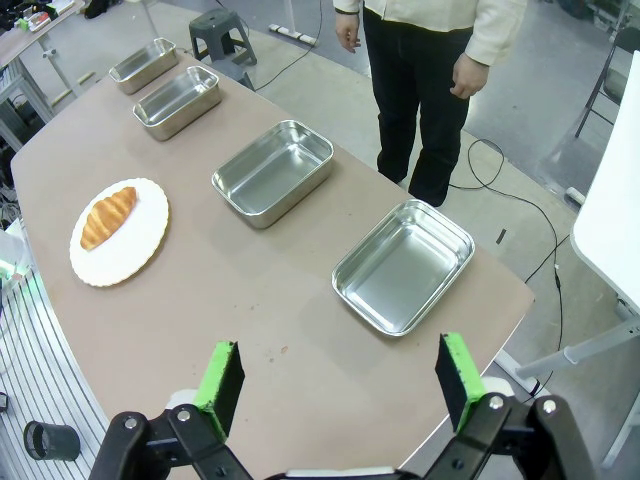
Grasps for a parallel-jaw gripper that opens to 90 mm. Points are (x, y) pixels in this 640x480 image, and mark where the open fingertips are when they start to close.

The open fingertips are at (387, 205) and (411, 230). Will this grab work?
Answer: Yes

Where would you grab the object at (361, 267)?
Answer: [[427, 292], [443, 305]]

